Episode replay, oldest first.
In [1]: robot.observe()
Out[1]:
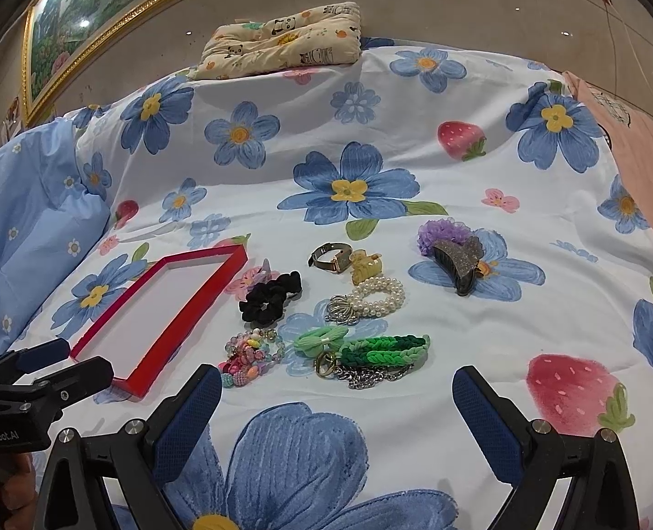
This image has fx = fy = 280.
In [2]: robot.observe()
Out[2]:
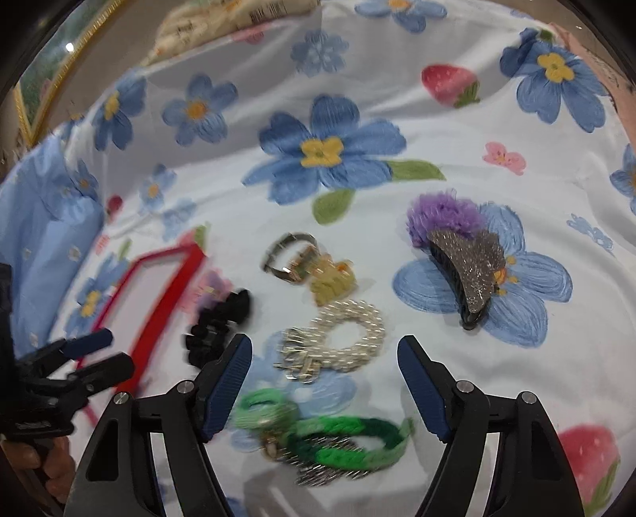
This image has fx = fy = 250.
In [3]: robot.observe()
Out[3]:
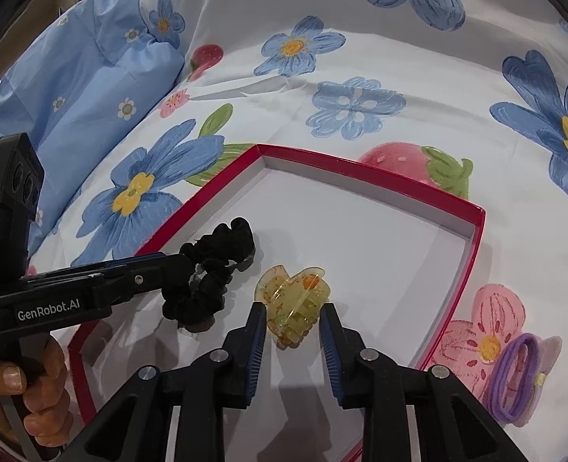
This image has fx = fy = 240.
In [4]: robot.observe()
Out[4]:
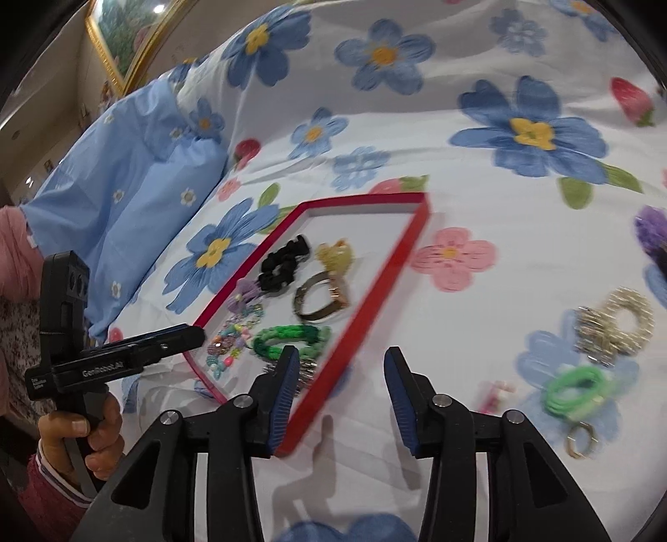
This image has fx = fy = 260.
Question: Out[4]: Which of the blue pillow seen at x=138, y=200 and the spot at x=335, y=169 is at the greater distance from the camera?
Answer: the blue pillow seen at x=138, y=200

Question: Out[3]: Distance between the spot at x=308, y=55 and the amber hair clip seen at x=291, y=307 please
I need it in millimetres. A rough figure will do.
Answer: 332 millimeters

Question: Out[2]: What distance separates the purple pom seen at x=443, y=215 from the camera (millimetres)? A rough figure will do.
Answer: 209 millimeters

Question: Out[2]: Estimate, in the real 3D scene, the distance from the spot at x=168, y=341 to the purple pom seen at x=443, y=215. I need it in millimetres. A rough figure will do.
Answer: 325 millimeters

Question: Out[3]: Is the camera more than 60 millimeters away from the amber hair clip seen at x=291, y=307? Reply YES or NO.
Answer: YES

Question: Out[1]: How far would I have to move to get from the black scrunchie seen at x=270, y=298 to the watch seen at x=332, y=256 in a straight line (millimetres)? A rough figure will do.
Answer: 118 millimeters

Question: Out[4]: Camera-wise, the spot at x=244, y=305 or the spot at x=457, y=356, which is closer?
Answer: the spot at x=457, y=356

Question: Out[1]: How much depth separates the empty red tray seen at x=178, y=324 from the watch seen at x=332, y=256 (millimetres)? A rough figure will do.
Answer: 105 millimeters

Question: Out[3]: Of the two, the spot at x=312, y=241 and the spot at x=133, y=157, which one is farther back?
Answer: the spot at x=133, y=157

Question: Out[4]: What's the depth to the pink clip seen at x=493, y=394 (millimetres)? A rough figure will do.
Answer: 134 millimeters

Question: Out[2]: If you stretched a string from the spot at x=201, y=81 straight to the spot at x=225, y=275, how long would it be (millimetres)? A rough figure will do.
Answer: 424 millimeters

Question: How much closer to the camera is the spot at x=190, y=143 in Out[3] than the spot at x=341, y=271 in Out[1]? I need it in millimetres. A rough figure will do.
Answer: 67 millimeters

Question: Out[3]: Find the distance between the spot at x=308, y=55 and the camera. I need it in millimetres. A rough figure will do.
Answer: 278 millimeters

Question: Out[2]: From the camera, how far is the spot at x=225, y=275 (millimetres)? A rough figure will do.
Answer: 279 millimeters

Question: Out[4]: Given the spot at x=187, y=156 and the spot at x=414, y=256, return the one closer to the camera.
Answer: the spot at x=414, y=256

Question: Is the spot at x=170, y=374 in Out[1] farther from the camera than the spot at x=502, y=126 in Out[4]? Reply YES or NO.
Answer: NO

